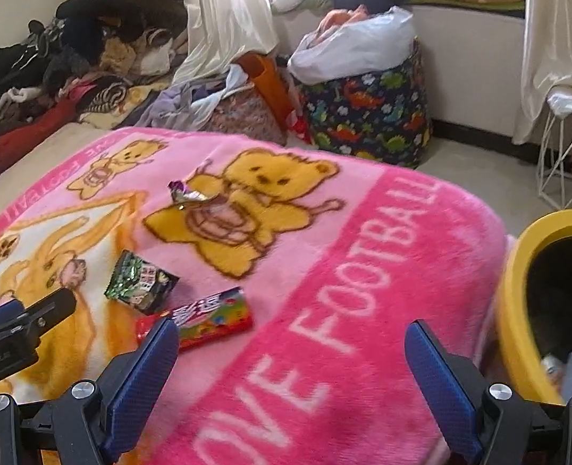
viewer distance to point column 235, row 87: 1365 mm
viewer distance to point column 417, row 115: 1106 mm
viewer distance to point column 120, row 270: 285 mm
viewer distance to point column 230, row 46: 1490 mm
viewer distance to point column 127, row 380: 78 mm
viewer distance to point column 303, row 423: 180 mm
